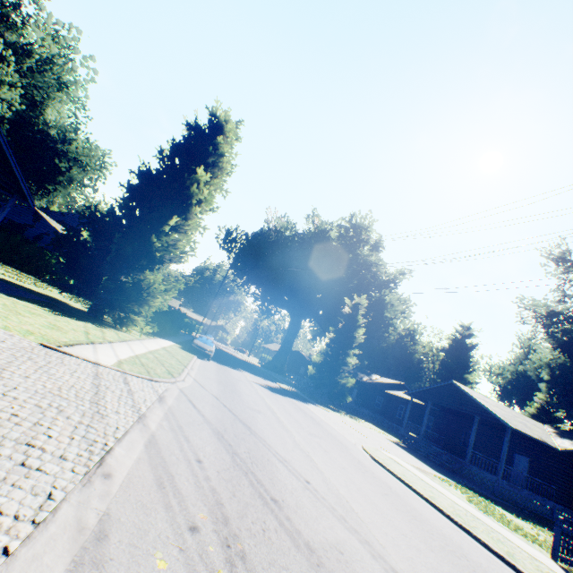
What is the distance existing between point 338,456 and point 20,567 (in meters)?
9.73

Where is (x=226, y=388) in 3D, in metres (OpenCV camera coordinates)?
(-2.89, 4.94, 13.91)

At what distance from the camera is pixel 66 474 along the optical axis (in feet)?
10.4

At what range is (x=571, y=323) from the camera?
28.0 meters

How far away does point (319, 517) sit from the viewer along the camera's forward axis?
489 cm

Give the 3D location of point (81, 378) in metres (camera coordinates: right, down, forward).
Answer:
(-4.47, 2.00, 6.23)

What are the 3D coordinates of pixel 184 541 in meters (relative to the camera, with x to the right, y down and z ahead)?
(-1.07, 2.68, 3.01)

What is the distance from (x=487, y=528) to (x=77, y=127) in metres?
35.5

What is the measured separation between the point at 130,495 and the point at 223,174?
72.7ft

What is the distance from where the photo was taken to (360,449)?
1317cm

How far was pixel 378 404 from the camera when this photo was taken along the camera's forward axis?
2029 inches

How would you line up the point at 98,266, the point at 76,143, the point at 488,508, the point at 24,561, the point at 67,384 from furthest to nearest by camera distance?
the point at 76,143
the point at 98,266
the point at 488,508
the point at 67,384
the point at 24,561

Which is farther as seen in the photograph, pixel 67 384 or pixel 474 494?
pixel 474 494

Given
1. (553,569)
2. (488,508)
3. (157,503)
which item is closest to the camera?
(157,503)

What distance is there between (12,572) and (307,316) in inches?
2212

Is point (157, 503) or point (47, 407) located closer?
point (157, 503)

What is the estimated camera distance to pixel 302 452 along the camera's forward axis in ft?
27.6

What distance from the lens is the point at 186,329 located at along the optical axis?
59469mm

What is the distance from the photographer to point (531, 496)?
19.3 metres

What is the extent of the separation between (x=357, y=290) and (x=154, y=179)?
161ft

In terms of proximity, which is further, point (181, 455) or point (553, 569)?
point (553, 569)

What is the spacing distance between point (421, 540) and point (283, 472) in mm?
3096

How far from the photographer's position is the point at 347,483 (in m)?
7.41
